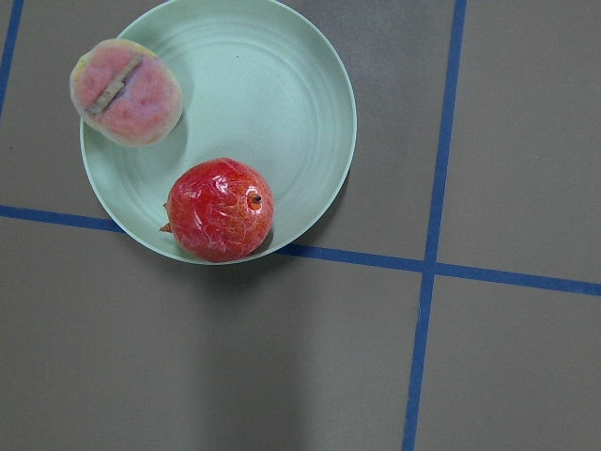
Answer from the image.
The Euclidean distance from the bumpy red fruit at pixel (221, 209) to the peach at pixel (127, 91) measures 11 cm.
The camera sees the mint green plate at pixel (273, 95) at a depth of 38 cm.
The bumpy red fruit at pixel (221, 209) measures 8 cm across.
